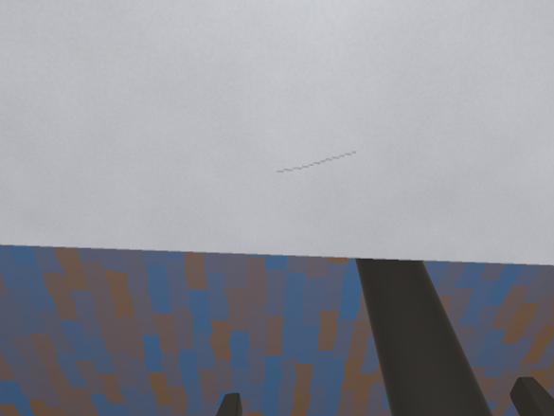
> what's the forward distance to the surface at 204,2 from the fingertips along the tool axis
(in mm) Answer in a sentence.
It's 48 mm.
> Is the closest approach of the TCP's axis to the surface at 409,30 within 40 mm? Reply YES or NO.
NO.
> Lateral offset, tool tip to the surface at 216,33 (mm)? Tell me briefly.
Estimate: 38 mm left.
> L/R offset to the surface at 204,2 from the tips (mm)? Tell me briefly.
About 41 mm left.
